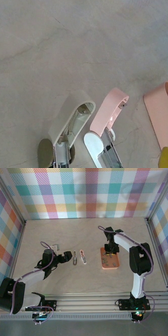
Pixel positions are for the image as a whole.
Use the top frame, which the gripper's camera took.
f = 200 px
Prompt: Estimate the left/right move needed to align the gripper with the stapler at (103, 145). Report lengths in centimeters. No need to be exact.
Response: 5 cm to the right

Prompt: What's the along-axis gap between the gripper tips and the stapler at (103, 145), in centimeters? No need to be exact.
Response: Roughly 9 cm

